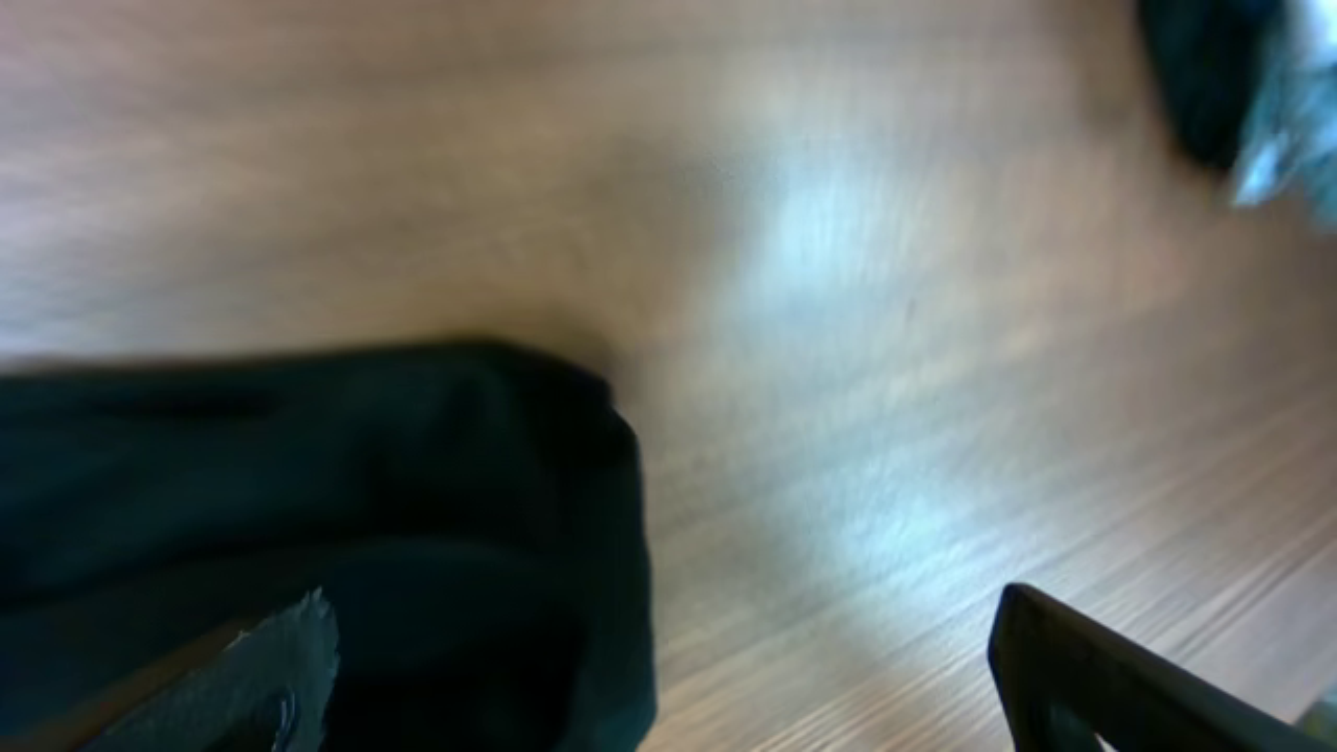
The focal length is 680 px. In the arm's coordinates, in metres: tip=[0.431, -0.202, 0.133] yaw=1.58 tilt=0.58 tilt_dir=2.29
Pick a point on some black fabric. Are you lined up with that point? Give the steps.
Black fabric: pixel (1200, 32)
Where the gripper would land: (476, 443)
Offset right in the image ≈ 0.355 m
Offset up in the image ≈ 0.189 m
Image right, in the arm's axes = (cos(yaw), sin(yaw)) = (cos(1.58), sin(1.58)) = (-0.009, 1.000)
Image up, in the arm's axes = (-sin(yaw), cos(yaw)) = (-1.000, -0.009)
Move = offset right × image right + offset up × image up = 0.355 × (-0.009, 1.000) + 0.189 × (-1.000, -0.009) = (-0.192, 0.353) m
Target = tip + move = (0.431, -0.202) + (-0.192, 0.353) = (0.239, 0.151) m
Distance to move = √((-0.192)² + 0.353²) = 0.402 m
Lined up (within 0.02 m)? 0.402 ≥ 0.02, so no
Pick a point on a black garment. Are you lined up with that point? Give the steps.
Black garment: pixel (406, 479)
Where the gripper would land: (476, 443)
Offset right in the image ≈ -0.022 m
Offset up in the image ≈ -0.010 m
Image right, in the arm's axes = (cos(yaw), sin(yaw)) = (cos(1.58), sin(1.58)) = (-0.009, 1.000)
Image up, in the arm's axes = (-sin(yaw), cos(yaw)) = (-1.000, -0.009)
Move = offset right × image right + offset up × image up = -0.022 × (-0.009, 1.000) + (-0.010) × (-1.000, -0.009) = (0.010, -0.022) m
Target = tip + move = (0.431, -0.202) + (0.010, -0.022) = (0.441, -0.224) m
Distance to move = √(0.010² + (-0.022)²) = 0.024 m
Lined up (within 0.02 m)? 0.024 ≥ 0.02, so no
